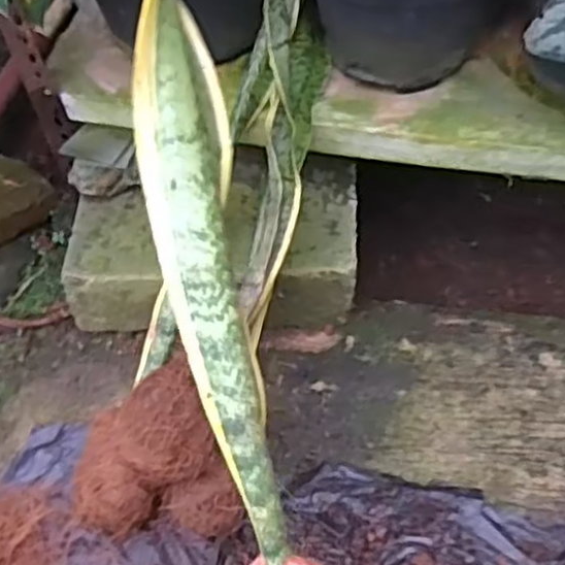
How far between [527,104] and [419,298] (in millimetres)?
297

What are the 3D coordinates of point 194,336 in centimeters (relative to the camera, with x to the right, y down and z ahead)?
(-3.8, 2.3, 33.3)

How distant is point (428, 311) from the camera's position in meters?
0.74

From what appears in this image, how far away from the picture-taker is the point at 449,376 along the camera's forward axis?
0.69m

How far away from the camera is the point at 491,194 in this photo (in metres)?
0.94

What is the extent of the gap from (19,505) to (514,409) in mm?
416

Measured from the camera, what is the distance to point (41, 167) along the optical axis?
1008mm

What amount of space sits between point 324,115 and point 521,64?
17.8 centimetres

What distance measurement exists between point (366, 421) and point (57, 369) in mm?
291

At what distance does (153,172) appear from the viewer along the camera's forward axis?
13.15 inches

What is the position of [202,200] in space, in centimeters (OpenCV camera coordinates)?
(-3.5, -3.5, 33.5)

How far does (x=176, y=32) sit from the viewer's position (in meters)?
0.33

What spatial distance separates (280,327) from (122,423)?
0.738ft

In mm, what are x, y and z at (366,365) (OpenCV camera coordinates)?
(75, 75, 704)

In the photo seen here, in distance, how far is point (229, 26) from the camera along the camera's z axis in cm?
65.2

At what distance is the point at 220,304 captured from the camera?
1.099ft

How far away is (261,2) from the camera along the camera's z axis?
65.4cm

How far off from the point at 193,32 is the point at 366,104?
1.105 ft
